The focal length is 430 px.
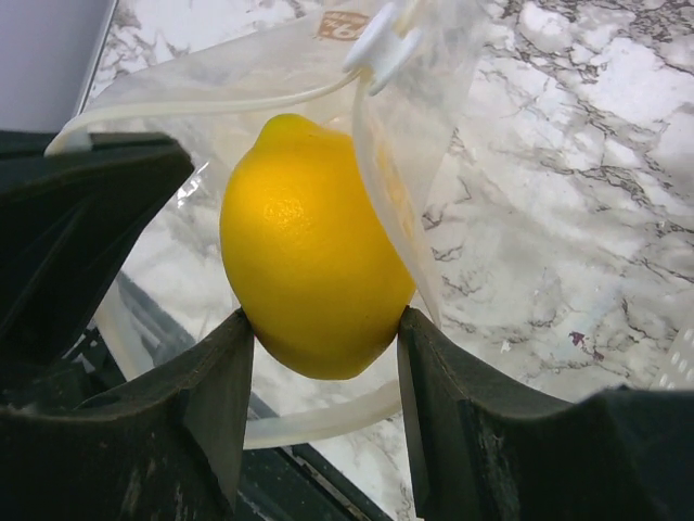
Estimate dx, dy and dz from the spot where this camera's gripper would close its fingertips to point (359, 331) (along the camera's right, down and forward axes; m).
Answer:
(0.009, 0.001, -0.021)

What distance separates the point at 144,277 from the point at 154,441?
412mm

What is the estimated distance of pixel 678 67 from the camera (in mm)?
248

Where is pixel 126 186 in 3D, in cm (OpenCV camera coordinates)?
(-6.7, -2.3, 12.7)

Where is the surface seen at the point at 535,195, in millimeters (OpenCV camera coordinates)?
(124, -45, 284)

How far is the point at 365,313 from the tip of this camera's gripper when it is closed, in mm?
27

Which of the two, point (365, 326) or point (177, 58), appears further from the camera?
point (177, 58)

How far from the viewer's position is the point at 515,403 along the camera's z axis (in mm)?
68

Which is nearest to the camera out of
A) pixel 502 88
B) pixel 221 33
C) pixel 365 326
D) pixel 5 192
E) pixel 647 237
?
pixel 5 192

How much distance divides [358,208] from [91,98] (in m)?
0.46

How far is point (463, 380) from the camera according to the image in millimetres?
83

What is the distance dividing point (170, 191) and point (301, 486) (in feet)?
1.07

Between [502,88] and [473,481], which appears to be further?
[502,88]

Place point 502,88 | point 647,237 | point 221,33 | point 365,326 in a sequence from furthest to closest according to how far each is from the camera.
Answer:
point 221,33
point 502,88
point 647,237
point 365,326

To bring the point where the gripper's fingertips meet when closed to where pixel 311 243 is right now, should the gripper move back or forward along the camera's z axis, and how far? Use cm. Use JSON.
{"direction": "back", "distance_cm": 3.4}

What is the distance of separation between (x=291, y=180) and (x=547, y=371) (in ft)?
0.82

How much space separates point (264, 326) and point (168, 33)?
1.271ft

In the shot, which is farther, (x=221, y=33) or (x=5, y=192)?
(x=221, y=33)

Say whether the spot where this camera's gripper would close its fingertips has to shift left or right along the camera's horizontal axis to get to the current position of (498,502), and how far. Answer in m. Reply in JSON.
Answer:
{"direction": "right", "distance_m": 0.028}

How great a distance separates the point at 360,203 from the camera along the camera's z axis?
0.392ft

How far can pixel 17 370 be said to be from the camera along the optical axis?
119mm

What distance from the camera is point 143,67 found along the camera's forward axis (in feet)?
1.36

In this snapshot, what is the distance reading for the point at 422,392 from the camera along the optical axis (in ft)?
0.38

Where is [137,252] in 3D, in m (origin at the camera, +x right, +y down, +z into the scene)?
(-0.222, -0.012, 0.440)

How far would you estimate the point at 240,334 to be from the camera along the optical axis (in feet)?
0.40

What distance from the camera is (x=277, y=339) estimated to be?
0.13 meters

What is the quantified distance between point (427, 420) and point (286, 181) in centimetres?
7.3
